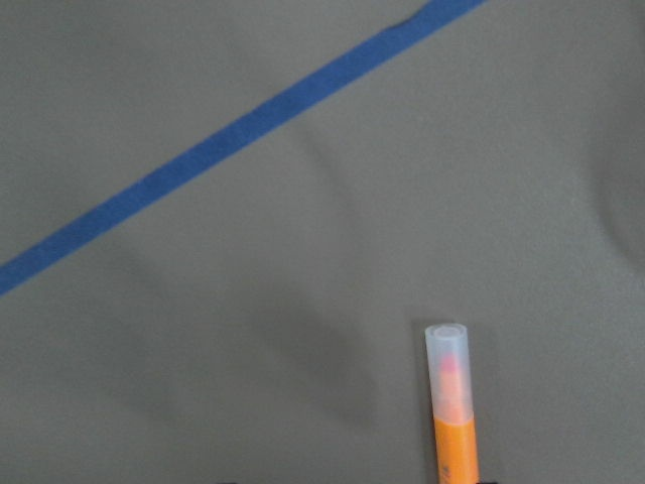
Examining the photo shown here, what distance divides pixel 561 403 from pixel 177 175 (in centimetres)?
17.1

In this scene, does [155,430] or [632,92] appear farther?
[155,430]

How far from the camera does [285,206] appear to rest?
0.170m

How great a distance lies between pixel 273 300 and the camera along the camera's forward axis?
0.177 m

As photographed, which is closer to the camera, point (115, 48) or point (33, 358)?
point (115, 48)

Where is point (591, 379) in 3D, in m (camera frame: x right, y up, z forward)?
(0.104, -0.052, 0.181)

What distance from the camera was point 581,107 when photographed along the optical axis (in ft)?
0.527

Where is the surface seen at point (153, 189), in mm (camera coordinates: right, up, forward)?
(-61, 20, 170)

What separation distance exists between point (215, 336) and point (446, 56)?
0.431 feet

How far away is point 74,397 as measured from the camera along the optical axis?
0.188 m

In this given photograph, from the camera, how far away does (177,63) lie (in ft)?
0.529

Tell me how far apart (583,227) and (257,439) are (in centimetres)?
14.9

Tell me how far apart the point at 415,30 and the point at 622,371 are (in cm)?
14.9

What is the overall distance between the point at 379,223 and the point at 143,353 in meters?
0.105

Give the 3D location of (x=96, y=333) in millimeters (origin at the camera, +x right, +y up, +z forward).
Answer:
(-88, -35, 182)

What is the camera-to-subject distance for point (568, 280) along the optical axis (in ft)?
0.568

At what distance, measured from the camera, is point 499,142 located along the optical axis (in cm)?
16.4

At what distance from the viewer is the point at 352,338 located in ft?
0.588

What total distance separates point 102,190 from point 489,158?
0.140 m

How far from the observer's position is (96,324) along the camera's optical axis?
18.1 centimetres
